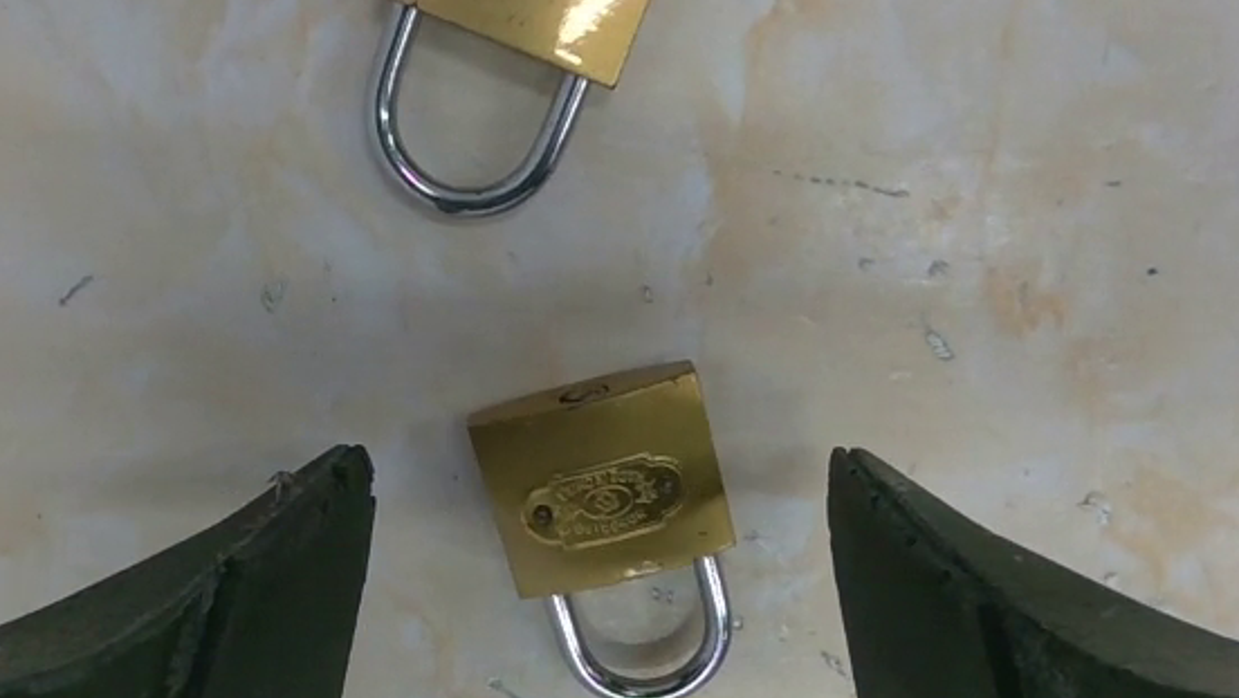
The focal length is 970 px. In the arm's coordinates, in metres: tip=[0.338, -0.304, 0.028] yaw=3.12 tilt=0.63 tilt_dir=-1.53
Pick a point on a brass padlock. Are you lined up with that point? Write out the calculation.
Brass padlock: pixel (593, 449)
Spot straight below the gripper: (600, 471)
Gap right in the picture ≈ -0.001 m
Gap up in the picture ≈ 0.004 m
Picture right, in the arm's axes = (cos(yaw), sin(yaw)) = (cos(3.12), sin(3.12)) = (-1.000, 0.022)
Picture up, in the arm's axes = (-sin(yaw), cos(yaw)) = (-0.022, -1.000)
Move = gap right × picture right + gap up × picture up = -0.001 × (-1.000, 0.022) + 0.004 × (-0.022, -1.000) = (0.001, -0.004) m
Goal = tip + move = (0.338, -0.304) + (0.001, -0.004) = (0.339, -0.308) m
Length of the move = √(0.001² + (-0.004)²) = 0.004 m
Lined up (within 0.02 m)? 0.004 < 0.02, so yes
